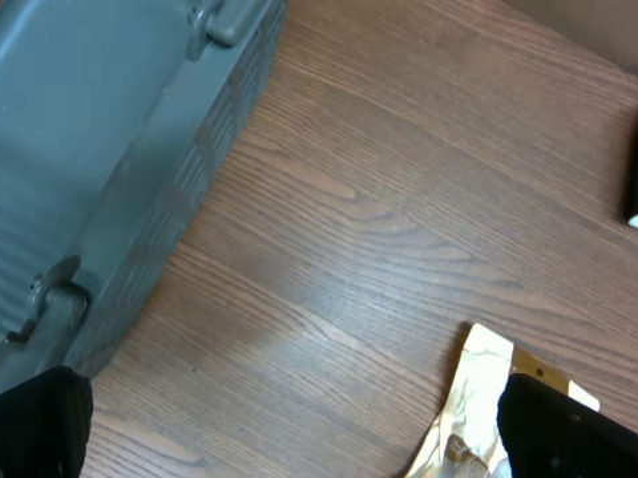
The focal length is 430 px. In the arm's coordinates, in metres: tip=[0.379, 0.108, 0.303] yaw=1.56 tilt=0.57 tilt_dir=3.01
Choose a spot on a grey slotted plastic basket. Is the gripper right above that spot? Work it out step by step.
Grey slotted plastic basket: at (23, 173)
Spot straight below the gripper: (263, 311)
Gap right in the picture ≈ -0.222 m
Gap up in the picture ≈ 0.124 m
Picture right, in the arm's axes = (cos(yaw), sin(yaw)) = (cos(1.56), sin(1.56)) = (0.011, 1.000)
Picture up, in the arm's axes = (-sin(yaw), cos(yaw)) = (-1.000, 0.011)
Move = gap right × picture right + gap up × picture up = -0.222 × (0.011, 1.000) + 0.124 × (-1.000, 0.011) = (-0.126, -0.221) m
Target = tip + move = (0.379, 0.108) + (-0.126, -0.221) = (0.253, -0.113) m
Distance to move = √((-0.126)² + (-0.221)²) = 0.254 m
Lined up (within 0.02 m)? 0.254 ≥ 0.02, so no
